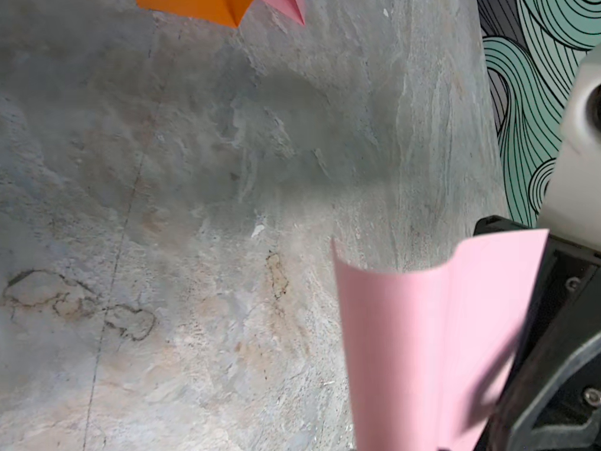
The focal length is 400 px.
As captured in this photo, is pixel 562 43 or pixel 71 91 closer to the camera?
pixel 71 91

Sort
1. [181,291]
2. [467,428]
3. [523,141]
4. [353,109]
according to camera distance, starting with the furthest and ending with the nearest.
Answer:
1. [523,141]
2. [353,109]
3. [181,291]
4. [467,428]

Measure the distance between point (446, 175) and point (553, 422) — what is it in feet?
1.25

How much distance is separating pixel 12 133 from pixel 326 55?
215mm

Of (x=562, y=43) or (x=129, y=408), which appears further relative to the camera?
(x=562, y=43)

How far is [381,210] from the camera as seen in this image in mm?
361

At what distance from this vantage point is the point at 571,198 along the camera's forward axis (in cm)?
14.9

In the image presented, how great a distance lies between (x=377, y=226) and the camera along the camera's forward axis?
35.5cm

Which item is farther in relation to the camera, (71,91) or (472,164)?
(472,164)

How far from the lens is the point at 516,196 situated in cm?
68.1

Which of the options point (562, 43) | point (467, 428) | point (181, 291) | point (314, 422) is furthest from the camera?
point (562, 43)

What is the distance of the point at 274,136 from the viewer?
0.930 ft

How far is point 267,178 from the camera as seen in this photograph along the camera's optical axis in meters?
0.28

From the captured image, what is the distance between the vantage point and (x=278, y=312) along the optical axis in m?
0.27

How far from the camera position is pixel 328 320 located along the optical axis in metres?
0.30

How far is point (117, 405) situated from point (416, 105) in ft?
1.22

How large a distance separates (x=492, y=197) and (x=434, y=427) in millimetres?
602

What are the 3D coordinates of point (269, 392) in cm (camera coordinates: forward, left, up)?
(25.6, 1.7, -9.8)

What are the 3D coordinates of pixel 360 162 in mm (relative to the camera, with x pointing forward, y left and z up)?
(348, -54, 51)

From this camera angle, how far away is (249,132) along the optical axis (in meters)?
0.27

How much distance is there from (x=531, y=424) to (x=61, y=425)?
18.5cm

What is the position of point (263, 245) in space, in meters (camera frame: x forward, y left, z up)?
(0.267, 0.020, -0.013)

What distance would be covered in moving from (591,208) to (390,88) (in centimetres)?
28.3
